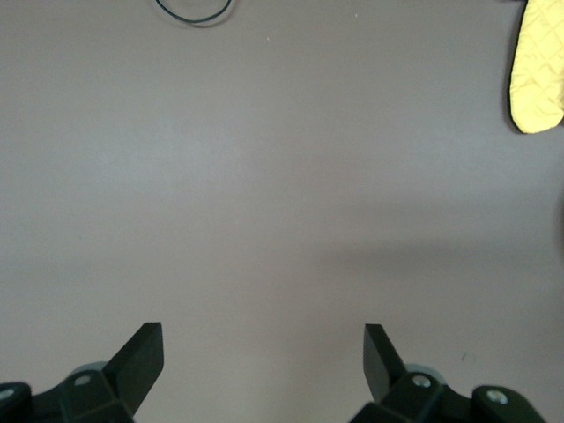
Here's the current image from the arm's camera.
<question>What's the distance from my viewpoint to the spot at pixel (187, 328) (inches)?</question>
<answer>25.0</answer>
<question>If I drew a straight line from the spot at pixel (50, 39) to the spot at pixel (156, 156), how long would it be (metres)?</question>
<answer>0.267</answer>
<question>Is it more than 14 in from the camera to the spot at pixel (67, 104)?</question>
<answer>Yes</answer>
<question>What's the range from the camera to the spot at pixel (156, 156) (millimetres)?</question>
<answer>603</answer>
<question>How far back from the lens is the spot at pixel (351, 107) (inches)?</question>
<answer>23.4</answer>
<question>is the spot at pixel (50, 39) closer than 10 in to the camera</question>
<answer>No</answer>
